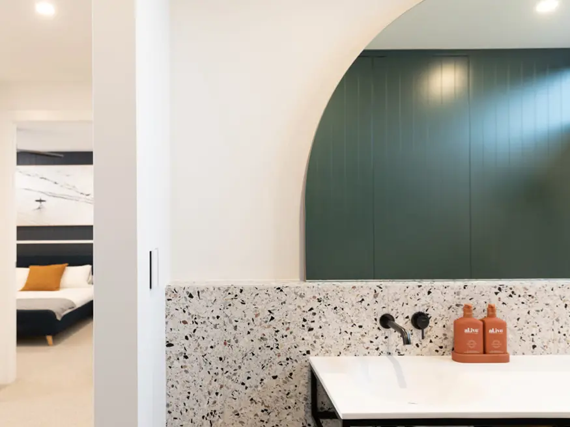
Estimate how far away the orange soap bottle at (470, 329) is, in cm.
142.9
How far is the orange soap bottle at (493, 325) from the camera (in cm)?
142.7
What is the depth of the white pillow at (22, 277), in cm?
587.9
